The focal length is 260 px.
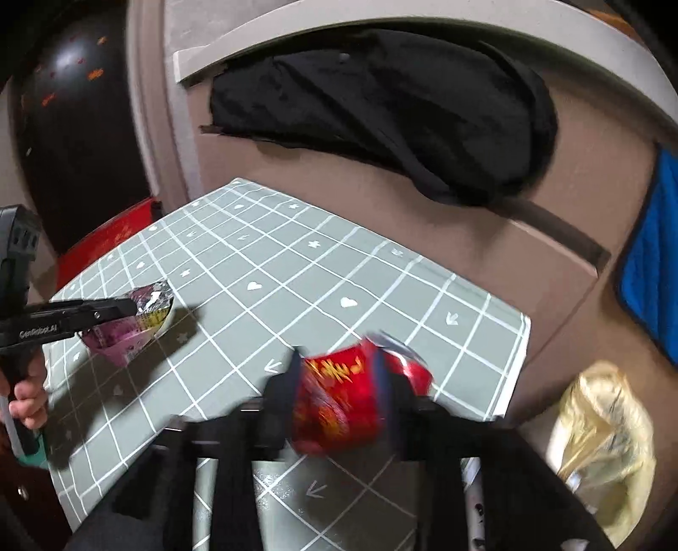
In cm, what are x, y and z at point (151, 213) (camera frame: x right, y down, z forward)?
(-132.2, -52.0, 144.5)

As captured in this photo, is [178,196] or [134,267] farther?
[178,196]

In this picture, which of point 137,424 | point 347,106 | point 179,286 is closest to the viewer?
point 137,424

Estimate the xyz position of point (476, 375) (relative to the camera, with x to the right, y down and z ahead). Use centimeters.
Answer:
(12.4, 7.9, 20.1)

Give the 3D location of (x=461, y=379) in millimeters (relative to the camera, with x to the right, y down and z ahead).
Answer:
(108, 81, 200)

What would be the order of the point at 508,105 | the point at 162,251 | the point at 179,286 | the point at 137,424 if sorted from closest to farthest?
the point at 508,105, the point at 137,424, the point at 179,286, the point at 162,251

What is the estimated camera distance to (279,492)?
0.453 feet

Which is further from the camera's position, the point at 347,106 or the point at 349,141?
the point at 349,141

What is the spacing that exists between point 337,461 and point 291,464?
0.033 meters

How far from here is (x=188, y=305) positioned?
261 millimetres

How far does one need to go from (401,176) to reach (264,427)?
11.41 inches

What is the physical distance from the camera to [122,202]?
143.6 cm

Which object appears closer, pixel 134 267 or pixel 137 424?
pixel 137 424

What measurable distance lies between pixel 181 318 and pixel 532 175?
376 millimetres

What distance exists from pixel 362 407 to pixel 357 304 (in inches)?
5.93

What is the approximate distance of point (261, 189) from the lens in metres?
0.459

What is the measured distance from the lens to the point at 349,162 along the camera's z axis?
1.049 ft

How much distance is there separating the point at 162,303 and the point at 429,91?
0.995 ft

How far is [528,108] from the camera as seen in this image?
127 mm

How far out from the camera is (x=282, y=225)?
1.208 feet

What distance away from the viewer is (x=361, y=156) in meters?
0.303

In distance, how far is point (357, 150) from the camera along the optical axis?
11.86 inches

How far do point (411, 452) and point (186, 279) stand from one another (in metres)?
0.316
